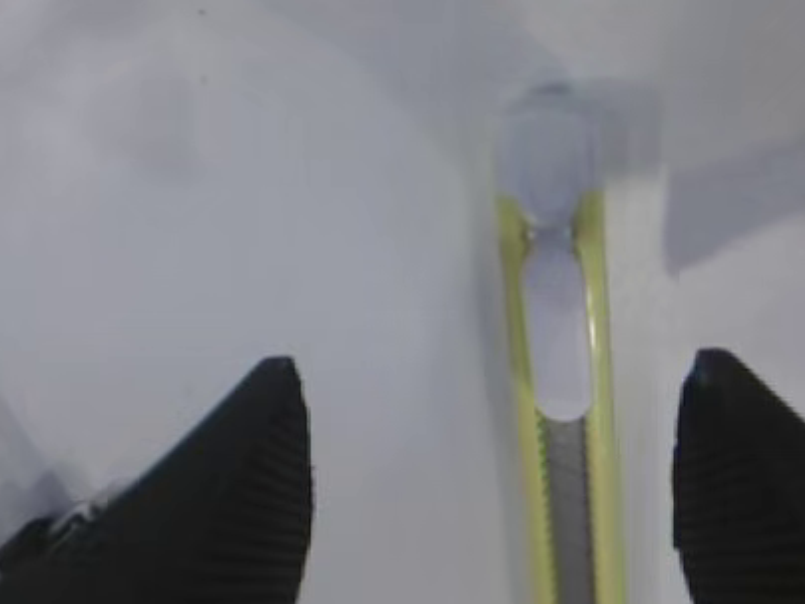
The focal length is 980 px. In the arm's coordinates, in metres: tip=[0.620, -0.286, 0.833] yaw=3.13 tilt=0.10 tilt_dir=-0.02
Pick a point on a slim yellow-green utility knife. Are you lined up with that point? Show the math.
Slim yellow-green utility knife: pixel (550, 166)
Spot straight below the gripper: (497, 287)
Error right in the image ≈ 0.007 m
Error up in the image ≈ 0.019 m
Image right, in the arm's axes = (cos(yaw), sin(yaw)) = (cos(3.13), sin(3.13)) = (-1.000, 0.012)
Image up, in the arm's axes = (-sin(yaw), cos(yaw)) = (-0.012, -1.000)
Move = error right * image right + error up * image up = 0.007 * (-1.000, 0.012) + 0.019 * (-0.012, -1.000) = (-0.007, -0.019) m
New position = tip + move = (0.620, -0.286) + (-0.007, -0.019) = (0.613, -0.305) m
Distance to move = sqrt((-0.007)^2 + (-0.019)^2) = 0.02025 m
Lined up (within 0.02 m)? 0.02025 >= 0.02, so no
